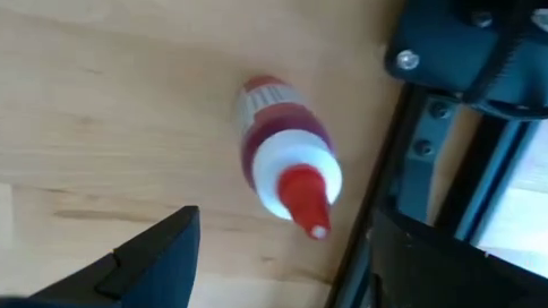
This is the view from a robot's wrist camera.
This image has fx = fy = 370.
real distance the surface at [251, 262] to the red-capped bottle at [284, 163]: 5.9 inches
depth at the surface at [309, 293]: 10.3 inches
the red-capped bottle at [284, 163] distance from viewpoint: 4.4 inches
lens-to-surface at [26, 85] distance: 7.2 inches
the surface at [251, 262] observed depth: 9.6 inches
